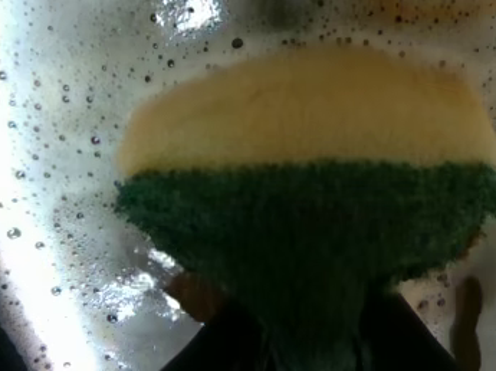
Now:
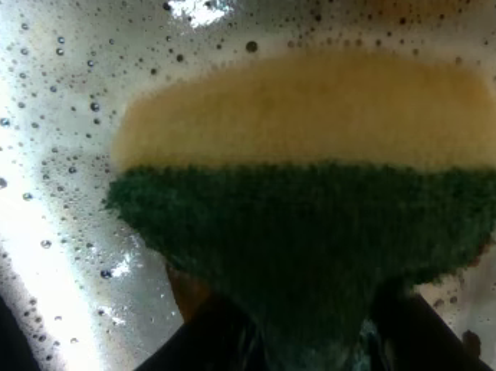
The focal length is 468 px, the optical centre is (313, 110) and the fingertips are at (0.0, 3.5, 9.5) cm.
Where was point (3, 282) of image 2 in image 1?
[15, 329]
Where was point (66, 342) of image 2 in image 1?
out of view
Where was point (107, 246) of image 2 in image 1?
[112, 290]
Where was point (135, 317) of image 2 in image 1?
[141, 359]
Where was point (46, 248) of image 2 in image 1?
[56, 295]
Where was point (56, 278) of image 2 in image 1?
[65, 324]
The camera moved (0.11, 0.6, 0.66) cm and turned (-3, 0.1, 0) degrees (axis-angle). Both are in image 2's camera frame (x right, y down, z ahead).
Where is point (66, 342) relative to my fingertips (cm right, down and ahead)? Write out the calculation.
In image 1: out of view, so can't triangulate
Estimated depth ≈ 9.2 cm
Right of the camera = (x − centre x) × depth / focal length = (66 − 313) × 9.2 / 468 = -4.9 cm
Down from the camera = (y − centre y) × depth / focal length = (342 − 110) × 9.2 / 468 = 4.6 cm
Offset = (right, down, depth) − fingertips = (-4.9, 4.6, 9.2) − (0.0, 3.5, 9.5) = (-4.9, 1.1, -0.3) cm
Would closing now pinch that exact spot? maybe
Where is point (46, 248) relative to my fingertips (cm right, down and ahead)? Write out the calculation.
In image 1: (56, 295)
Lens distortion: small
With the camera's turn undone = (56, 295) rotated by (3, -0.1, 0) degrees = (60, 267)
Parallax in y = 267 − 248 = 19 px
Pixels from centre = 267 − 110 = 157 px
Depth = (focal length × move down − pixels from centre × move ahead) / parallax = (468 × 0.6 − 157 × 0.66) / 19 = (280.8 − 103.62) / 19 = 177.18 / 19 = 9.3 cm
Right of the camera = (x − centre x) × depth / focal length = (46 − 313) × 9.3 / 468 = -5.3 cm
Down from the camera = (y − centre y) × depth / focal length = (248 − 110) × 9.3 / 468 = 2.7 cm
Offset = (right, down, depth) − fingertips = (-5.3, 2.7, 9.3) − (0.0, 3.5, 9.5) = (-5.3, -0.8, -0.2) cm
Would closing now pinch that exact spot? no
